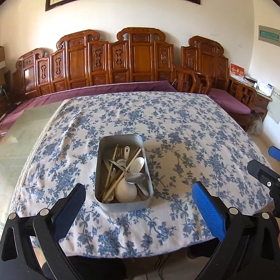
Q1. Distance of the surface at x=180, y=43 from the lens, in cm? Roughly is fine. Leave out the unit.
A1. 119

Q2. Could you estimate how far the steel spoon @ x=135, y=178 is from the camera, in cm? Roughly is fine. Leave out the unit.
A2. 29

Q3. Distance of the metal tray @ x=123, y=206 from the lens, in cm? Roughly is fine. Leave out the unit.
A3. 24

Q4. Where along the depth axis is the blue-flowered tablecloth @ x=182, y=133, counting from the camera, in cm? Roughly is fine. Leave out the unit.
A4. 49

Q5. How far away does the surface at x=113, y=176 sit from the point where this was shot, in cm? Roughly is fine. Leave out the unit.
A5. 32

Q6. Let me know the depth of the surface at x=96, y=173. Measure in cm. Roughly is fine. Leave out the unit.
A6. 29

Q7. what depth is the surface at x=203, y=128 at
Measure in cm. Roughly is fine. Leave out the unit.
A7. 52

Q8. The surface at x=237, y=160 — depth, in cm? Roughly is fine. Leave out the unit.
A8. 39

